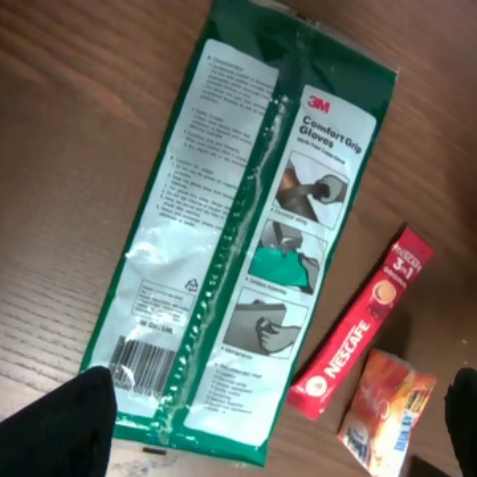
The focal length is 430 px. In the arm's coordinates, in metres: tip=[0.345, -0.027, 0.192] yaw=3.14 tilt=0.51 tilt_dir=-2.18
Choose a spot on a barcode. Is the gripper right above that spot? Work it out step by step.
Barcode: pixel (139, 363)
Going straight down, the gripper lands at: (186, 279)
Gap right in the image: about -0.029 m
Gap up in the image: about -0.053 m
Image right, in the arm's axes = (cos(yaw), sin(yaw)) = (cos(3.14), sin(3.14)) = (-1.000, 0.002)
Image up, in the arm's axes = (-sin(yaw), cos(yaw)) = (-0.002, -1.000)
Move = gap right * image right + gap up * image up = -0.029 * (-1.000, 0.002) + (-0.053) * (-0.002, -1.000) = (0.029, 0.053) m
Goal = tip + move = (0.345, -0.027) + (0.029, 0.053) = (0.374, 0.026) m
Distance to move = sqrt(0.029^2 + 0.053^2) = 0.060 m
Lined up (within 0.02 m)? 0.060 >= 0.02, so no
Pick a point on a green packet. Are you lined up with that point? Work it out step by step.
Green packet: pixel (284, 97)
Going straight down, the gripper lands at: (186, 279)
Gap right in the image: about 0.062 m
Gap up in the image: about 0.118 m
Image right, in the arm's axes = (cos(yaw), sin(yaw)) = (cos(3.14), sin(3.14)) = (-1.000, 0.002)
Image up, in the arm's axes = (-sin(yaw), cos(yaw)) = (-0.002, -1.000)
Move = gap right * image right + gap up * image up = 0.062 * (-1.000, 0.002) + 0.118 * (-0.002, -1.000) = (-0.062, -0.118) m
Goal = tip + move = (0.345, -0.027) + (-0.062, -0.118) = (0.283, -0.145) m
Distance to move = sqrt((-0.062)^2 + (-0.118)^2) = 0.133 m
Lined up (within 0.02 m)? 0.133 >= 0.02, so no
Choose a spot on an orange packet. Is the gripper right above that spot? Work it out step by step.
Orange packet: pixel (394, 390)
Going straight down, the gripper lands at: (186, 279)
Gap right in the image: about 0.131 m
Gap up in the image: about -0.074 m
Image right, in the arm's axes = (cos(yaw), sin(yaw)) = (cos(3.14), sin(3.14)) = (-1.000, 0.002)
Image up, in the arm's axes = (-sin(yaw), cos(yaw)) = (-0.002, -1.000)
Move = gap right * image right + gap up * image up = 0.131 * (-1.000, 0.002) + (-0.074) * (-0.002, -1.000) = (-0.131, 0.074) m
Goal = tip + move = (0.345, -0.027) + (-0.131, 0.074) = (0.214, 0.047) m
Distance to move = sqrt((-0.131)^2 + 0.074^2) = 0.150 m
Lined up (within 0.02 m)? 0.150 >= 0.02, so no
